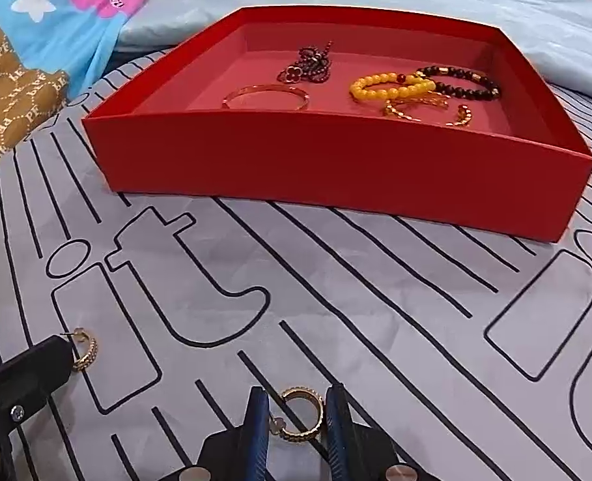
[INFO] depth of the spot at (4, 226): 8in
[INFO] closer: the spot at (38, 399) or the spot at (21, 207): the spot at (38, 399)
[INFO] the spot at (303, 259)–the spot at (566, 96) distance: 13in
[INFO] the spot at (303, 259) observed depth: 7in
[INFO] depth at the spot at (1, 413): 3in
[INFO] range to the spot at (409, 101): 11in
